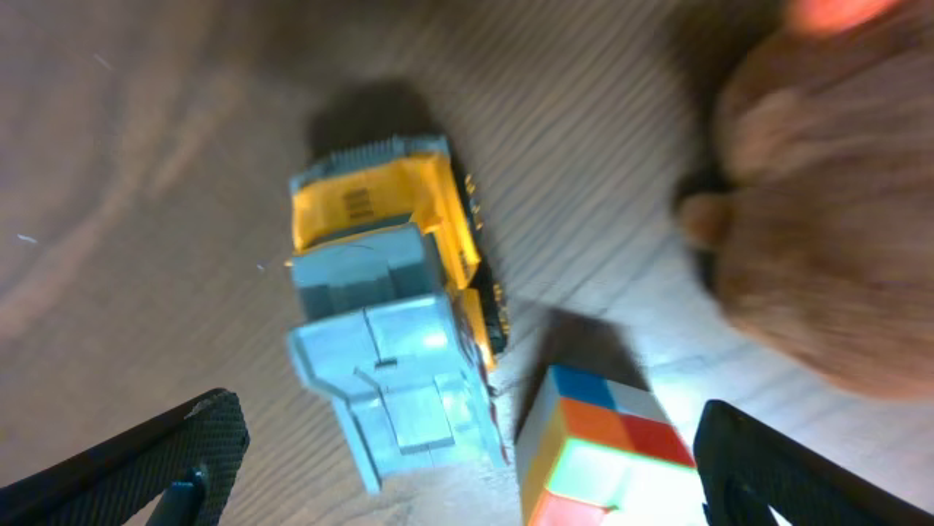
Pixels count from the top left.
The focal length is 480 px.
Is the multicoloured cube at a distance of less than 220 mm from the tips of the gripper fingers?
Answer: yes
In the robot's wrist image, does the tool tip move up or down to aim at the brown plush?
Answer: up
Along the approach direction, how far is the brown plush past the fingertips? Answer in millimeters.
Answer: roughly 48 mm
